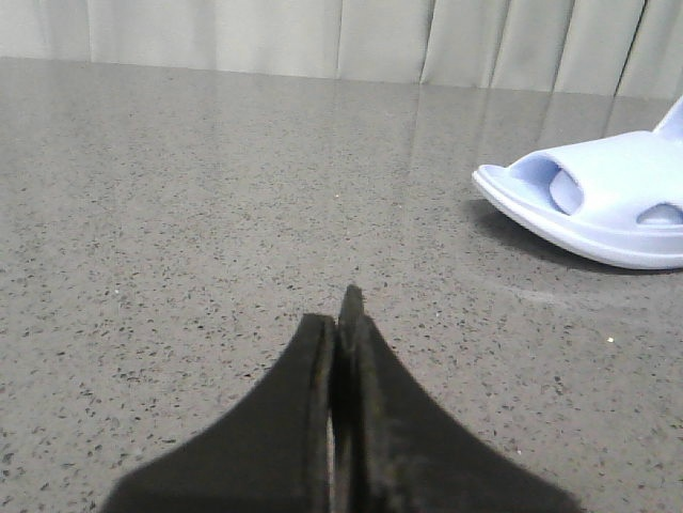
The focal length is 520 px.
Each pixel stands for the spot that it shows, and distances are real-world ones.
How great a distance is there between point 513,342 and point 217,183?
0.23m

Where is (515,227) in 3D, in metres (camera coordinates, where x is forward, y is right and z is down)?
(0.348, 0.115, -0.004)

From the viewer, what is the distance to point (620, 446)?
7.54 inches

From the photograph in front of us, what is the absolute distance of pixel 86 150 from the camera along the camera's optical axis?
41.3 centimetres

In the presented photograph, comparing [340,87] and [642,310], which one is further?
[340,87]

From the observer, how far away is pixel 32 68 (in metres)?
0.64

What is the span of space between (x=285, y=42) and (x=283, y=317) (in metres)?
0.54

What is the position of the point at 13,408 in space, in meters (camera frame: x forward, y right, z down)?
(0.186, -0.116, 0.062)

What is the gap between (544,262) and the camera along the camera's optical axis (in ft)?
1.01

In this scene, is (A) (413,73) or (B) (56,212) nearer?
(B) (56,212)

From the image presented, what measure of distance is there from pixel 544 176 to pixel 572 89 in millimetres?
474

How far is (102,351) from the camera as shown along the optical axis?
0.706 feet

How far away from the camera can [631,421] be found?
20.3 centimetres

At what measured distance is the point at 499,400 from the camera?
0.21 m

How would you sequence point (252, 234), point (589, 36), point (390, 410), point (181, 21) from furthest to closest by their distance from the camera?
point (589, 36) → point (181, 21) → point (252, 234) → point (390, 410)

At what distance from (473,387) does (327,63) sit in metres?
0.58

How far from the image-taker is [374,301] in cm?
26.0

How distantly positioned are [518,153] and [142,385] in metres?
0.40

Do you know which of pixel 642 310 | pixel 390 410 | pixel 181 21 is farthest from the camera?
pixel 181 21

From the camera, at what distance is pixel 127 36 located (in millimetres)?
674

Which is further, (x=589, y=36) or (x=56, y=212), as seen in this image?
(x=589, y=36)

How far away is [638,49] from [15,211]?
779mm

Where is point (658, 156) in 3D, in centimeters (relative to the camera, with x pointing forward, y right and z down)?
(33.3, 20.0, -4.8)
